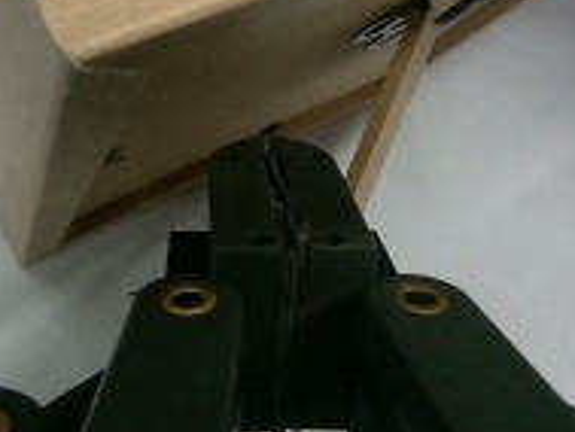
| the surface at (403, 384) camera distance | 0.067 metres |
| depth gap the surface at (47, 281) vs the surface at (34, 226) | 0.037 metres |
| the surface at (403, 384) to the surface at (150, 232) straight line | 0.108 metres |
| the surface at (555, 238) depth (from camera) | 0.185 metres |
